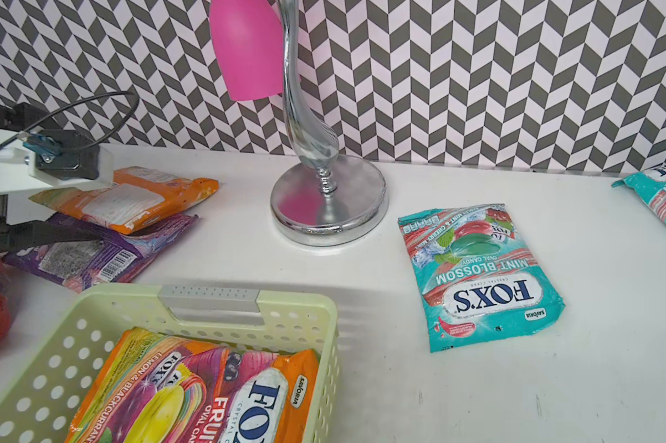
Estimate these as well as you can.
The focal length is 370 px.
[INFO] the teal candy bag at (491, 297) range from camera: 37.2 centimetres
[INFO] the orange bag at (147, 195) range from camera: 46.6 centimetres
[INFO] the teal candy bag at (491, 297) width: 13.0 centimetres
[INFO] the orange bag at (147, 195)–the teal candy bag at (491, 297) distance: 43.0 centimetres
